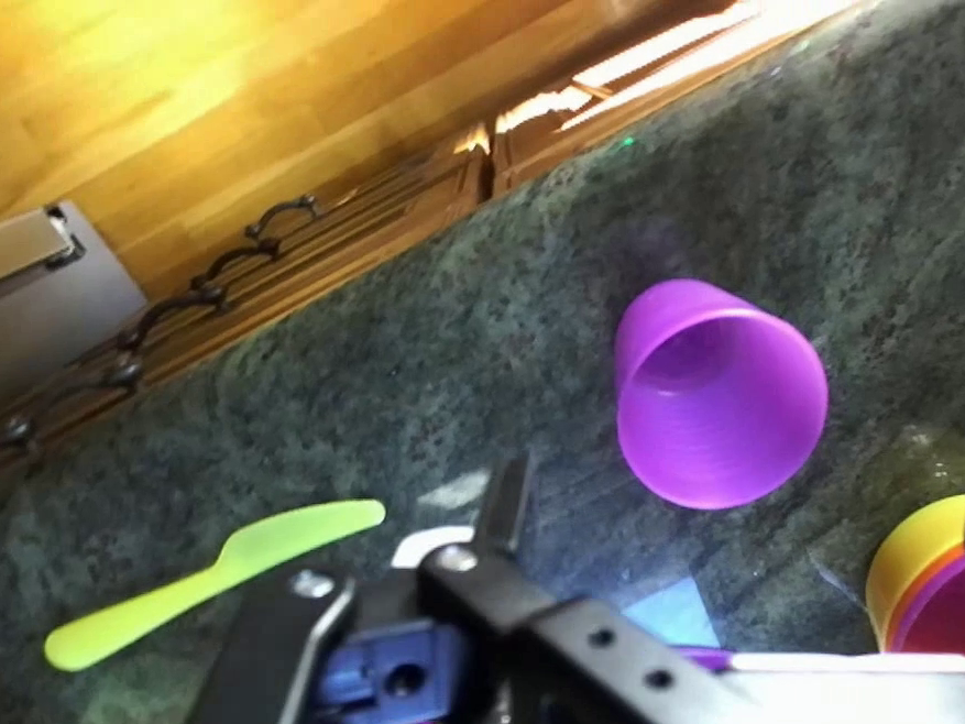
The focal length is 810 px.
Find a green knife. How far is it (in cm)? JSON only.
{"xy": [217, 572], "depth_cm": 38.0}
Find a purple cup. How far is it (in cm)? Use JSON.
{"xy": [723, 396], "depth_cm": 35.6}
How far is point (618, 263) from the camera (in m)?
0.35
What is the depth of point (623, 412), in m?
0.30
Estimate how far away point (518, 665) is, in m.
0.09
